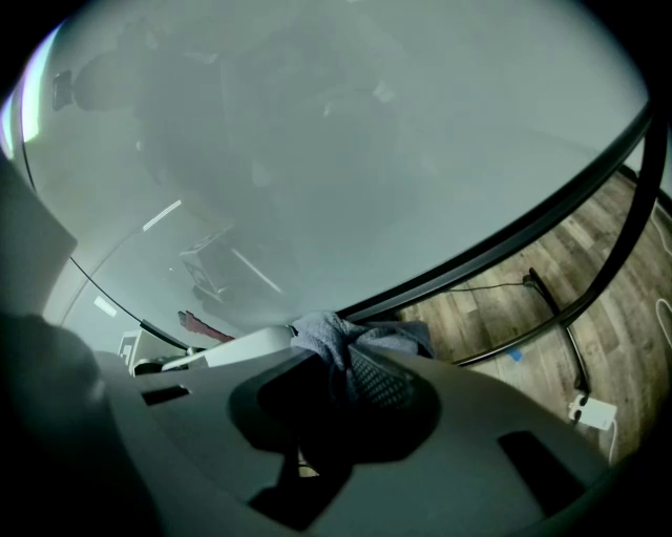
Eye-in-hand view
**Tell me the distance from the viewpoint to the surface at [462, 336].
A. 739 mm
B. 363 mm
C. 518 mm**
C.

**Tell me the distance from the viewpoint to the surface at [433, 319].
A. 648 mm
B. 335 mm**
A.

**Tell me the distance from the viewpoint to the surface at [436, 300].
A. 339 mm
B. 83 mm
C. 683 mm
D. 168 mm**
C.

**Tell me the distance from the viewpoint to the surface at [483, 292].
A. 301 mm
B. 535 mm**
B.

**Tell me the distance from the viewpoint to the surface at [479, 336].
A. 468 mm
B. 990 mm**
A.

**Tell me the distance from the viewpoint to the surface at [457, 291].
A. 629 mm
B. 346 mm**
A.

